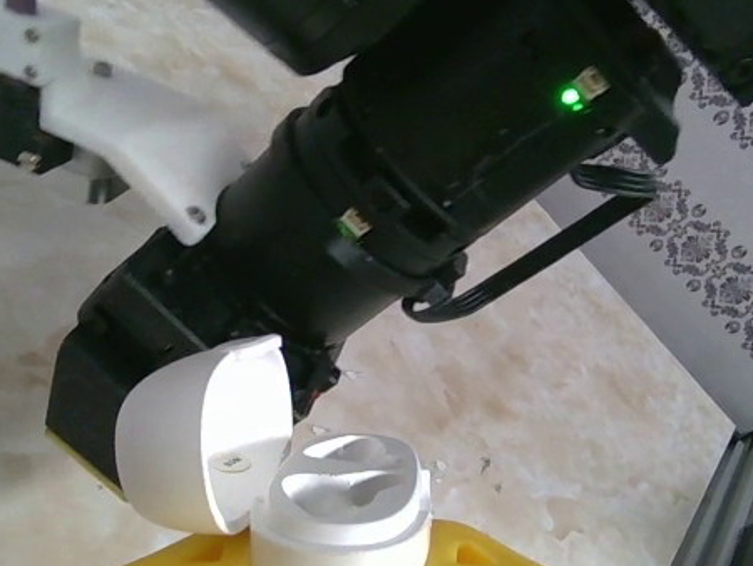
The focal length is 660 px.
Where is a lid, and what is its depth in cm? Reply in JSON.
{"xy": [203, 429], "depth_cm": 7.1}
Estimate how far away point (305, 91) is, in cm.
58.7
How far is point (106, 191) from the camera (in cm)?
19.9
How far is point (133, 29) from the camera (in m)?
0.490
